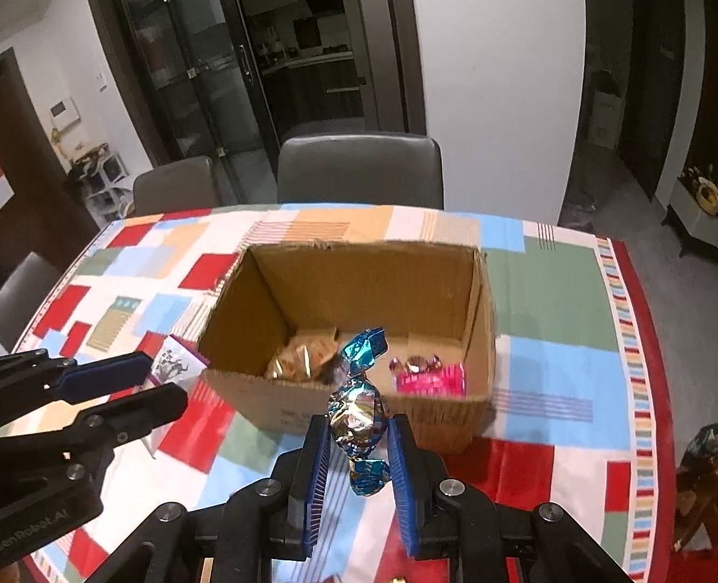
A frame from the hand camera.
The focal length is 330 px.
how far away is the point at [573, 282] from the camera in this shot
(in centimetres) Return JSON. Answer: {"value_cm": 43.4}
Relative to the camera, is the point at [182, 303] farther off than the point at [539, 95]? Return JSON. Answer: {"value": false}
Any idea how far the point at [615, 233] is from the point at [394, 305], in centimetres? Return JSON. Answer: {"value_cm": 195.1}
